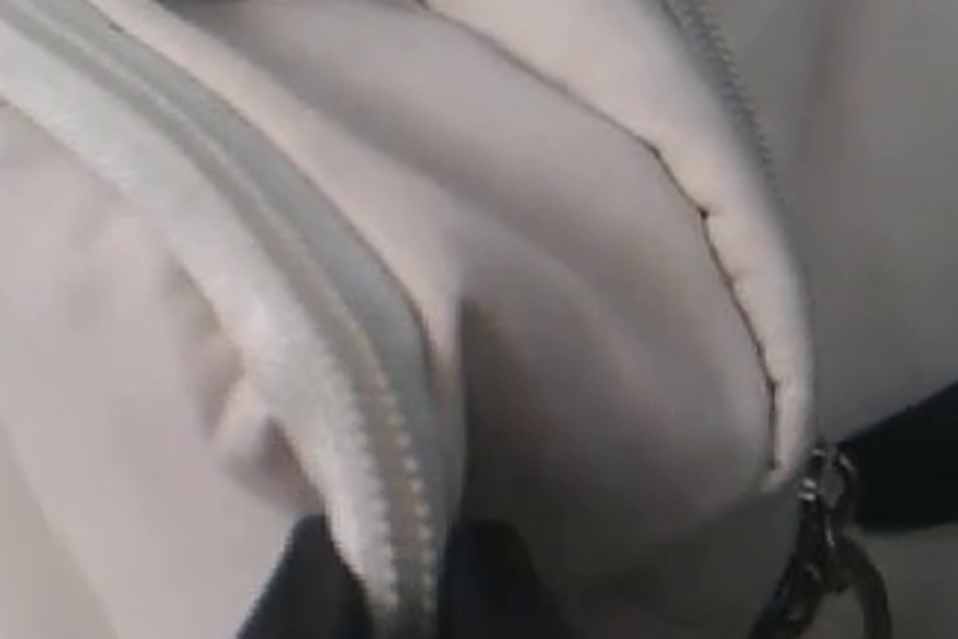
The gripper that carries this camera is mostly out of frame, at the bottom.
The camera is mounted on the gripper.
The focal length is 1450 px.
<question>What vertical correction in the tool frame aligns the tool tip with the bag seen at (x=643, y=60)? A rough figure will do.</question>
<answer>4 centimetres up</answer>
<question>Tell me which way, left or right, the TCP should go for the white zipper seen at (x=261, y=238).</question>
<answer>left</answer>
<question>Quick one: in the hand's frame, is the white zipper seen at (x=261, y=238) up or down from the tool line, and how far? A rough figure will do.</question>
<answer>3 centimetres up</answer>
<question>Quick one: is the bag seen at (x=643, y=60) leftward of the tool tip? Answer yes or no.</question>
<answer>no</answer>
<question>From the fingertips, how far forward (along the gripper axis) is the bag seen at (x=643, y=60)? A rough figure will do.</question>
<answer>4 centimetres</answer>
